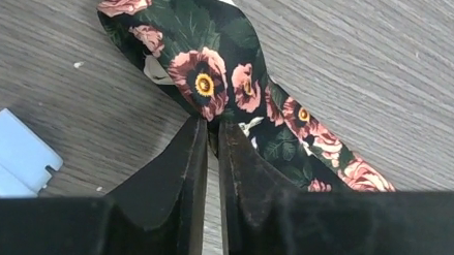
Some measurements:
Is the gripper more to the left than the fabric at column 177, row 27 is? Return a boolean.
False

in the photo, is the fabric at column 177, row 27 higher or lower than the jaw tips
Higher

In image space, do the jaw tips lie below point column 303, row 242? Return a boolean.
False

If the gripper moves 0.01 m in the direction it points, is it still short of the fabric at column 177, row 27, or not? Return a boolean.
True

